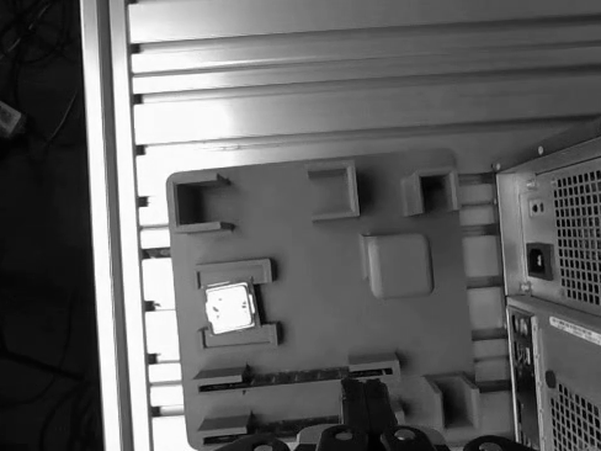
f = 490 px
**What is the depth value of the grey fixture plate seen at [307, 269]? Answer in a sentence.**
The grey fixture plate seen at [307, 269] has a depth from the camera of 36.4 cm.

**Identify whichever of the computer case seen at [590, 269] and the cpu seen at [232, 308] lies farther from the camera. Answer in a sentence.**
In this photo, of the computer case seen at [590, 269] and the cpu seen at [232, 308], the more distant one is the cpu.

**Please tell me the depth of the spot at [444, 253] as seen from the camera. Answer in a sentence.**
From where the picture was taken, the spot at [444, 253] is about 35.9 cm away.

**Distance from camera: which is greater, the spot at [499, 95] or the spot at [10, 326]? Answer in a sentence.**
Between the spot at [499, 95] and the spot at [10, 326], the object deeper in the scene is the spot at [10, 326].

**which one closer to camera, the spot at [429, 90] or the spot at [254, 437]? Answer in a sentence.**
Comparing the spot at [429, 90] with the spot at [254, 437], the nearer to the camera is the spot at [254, 437].

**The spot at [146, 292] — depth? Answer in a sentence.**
From where the picture was taken, the spot at [146, 292] is about 37.7 cm away.

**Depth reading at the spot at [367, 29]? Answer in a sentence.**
The distance from the camera to the spot at [367, 29] is 37.0 cm.

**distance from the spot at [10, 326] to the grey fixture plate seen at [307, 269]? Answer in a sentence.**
The distance separating the spot at [10, 326] and the grey fixture plate seen at [307, 269] is roughly 113.2 cm.

